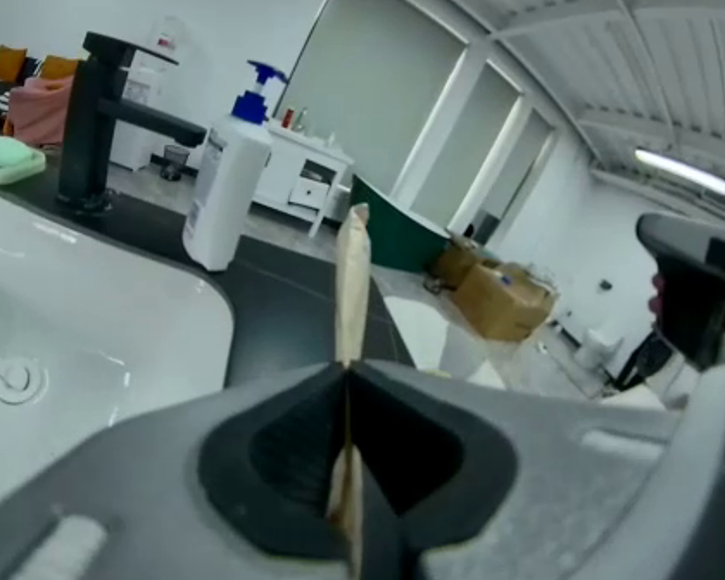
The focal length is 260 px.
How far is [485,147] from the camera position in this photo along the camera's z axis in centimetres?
272.1

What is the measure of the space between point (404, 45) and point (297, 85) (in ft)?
3.781

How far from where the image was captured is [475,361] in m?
1.312

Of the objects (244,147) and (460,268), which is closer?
(244,147)

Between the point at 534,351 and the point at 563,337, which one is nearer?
the point at 534,351

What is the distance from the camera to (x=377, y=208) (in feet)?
6.751

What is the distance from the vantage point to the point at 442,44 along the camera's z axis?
1.893 m

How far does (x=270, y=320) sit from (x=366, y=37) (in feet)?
9.012

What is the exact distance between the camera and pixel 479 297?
2351 millimetres

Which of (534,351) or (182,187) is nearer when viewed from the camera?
(182,187)

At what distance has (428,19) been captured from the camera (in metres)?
1.704

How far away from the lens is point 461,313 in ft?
8.108

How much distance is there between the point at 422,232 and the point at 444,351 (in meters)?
1.324

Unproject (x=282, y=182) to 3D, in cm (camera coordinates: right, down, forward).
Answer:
(-61.8, -82.2, 182.0)

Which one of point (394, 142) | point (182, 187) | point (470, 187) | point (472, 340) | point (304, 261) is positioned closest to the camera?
point (304, 261)

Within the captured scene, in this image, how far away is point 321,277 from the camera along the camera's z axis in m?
0.342

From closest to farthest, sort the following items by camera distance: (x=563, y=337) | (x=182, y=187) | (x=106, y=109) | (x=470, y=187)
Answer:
1. (x=106, y=109)
2. (x=182, y=187)
3. (x=470, y=187)
4. (x=563, y=337)

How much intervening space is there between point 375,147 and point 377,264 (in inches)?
48.08

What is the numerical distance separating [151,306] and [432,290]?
247.4 cm

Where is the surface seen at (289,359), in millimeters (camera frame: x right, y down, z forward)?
(-62, 62, 222)

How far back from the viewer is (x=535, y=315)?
2310 mm

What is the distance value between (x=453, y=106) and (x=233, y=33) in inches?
88.40

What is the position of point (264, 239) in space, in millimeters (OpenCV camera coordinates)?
(-713, -359, 1791)
